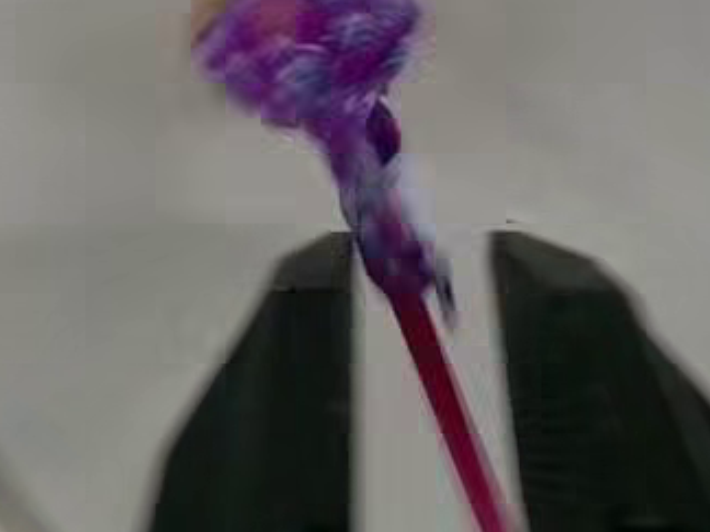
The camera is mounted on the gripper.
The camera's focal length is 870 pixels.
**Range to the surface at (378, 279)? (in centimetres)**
10.1 cm

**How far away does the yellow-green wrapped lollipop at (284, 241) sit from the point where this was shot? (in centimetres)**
not in frame

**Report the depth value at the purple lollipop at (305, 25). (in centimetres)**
9.1 cm

